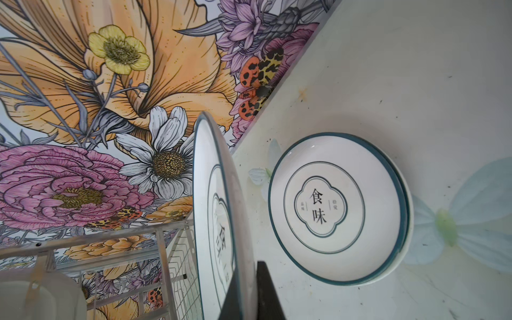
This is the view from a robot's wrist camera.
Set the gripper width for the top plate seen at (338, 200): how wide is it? About 0.181 meters, judging by the image.
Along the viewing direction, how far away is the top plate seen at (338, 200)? Close to 0.231 meters.
